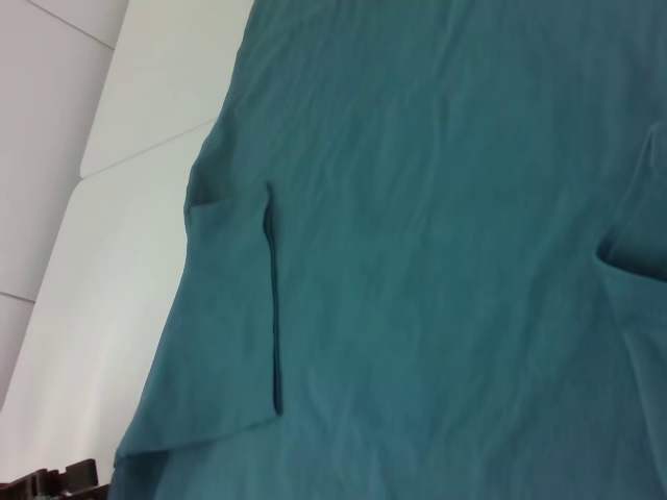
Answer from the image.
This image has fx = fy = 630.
What's the depth to pixel column 80, row 17? Round it. -> approx. 35 inches
What depth would a depth sensor at the camera report for pixel column 225, row 70? Round it. -> approx. 24 inches
what is the distance from camera to pixel column 195, row 329 minus the distance to pixel column 266, row 402
Round it. -> approx. 3 inches
is pixel column 569, row 106 nearer to camera compared to pixel column 100, row 440 -> yes
Quick sanity check: pixel column 11, row 163 more than 20 inches out from the camera? -> yes
